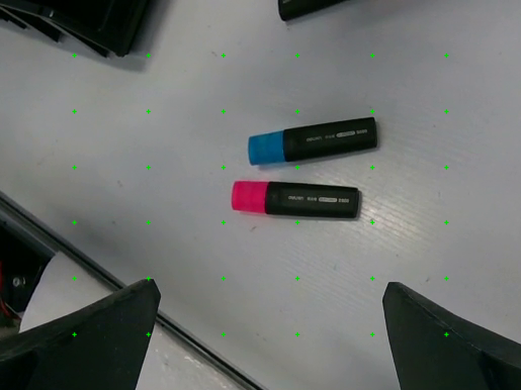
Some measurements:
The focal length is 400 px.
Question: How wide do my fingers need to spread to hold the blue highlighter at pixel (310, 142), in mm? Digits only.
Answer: 26

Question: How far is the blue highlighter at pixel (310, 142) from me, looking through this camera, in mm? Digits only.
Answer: 310

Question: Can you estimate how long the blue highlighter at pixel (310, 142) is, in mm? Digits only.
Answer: 105

